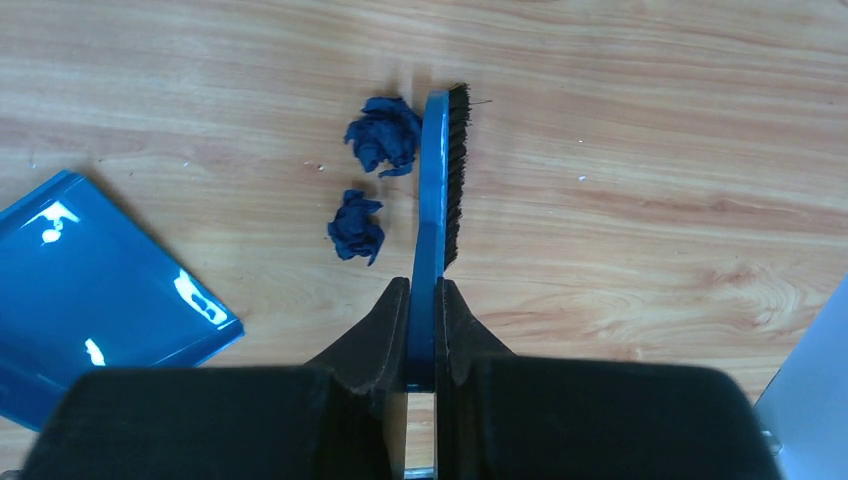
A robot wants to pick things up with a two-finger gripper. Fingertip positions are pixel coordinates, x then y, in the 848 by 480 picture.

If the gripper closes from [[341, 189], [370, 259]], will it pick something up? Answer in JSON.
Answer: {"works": false, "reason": "slips"}

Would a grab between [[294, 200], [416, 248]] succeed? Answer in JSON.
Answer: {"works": true}

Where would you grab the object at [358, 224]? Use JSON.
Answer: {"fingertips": [[309, 232], [400, 223]]}

